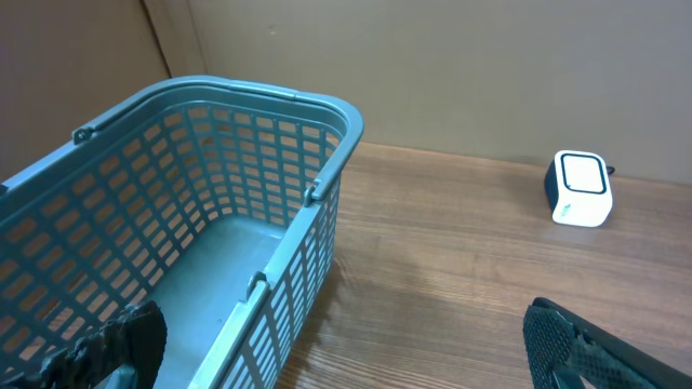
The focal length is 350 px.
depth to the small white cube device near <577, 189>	24.5 in
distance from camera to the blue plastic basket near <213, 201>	23.7 in
